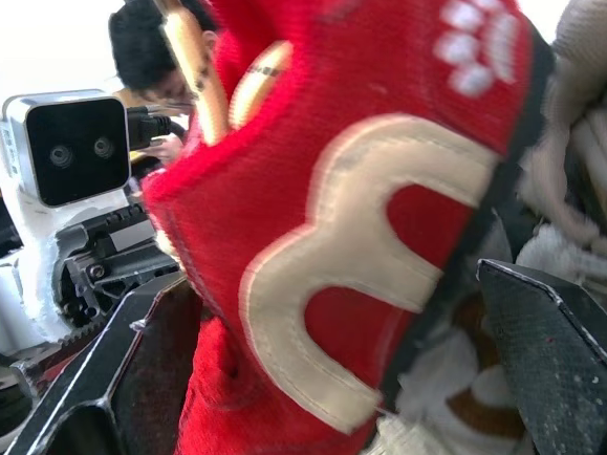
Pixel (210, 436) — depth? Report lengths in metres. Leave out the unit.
0.096
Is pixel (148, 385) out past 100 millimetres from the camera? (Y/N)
N
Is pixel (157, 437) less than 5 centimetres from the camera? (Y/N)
N
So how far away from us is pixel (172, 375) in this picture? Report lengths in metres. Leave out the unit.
0.080
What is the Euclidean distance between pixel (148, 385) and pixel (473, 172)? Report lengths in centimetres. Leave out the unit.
6.7
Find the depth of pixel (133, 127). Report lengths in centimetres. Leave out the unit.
19.4
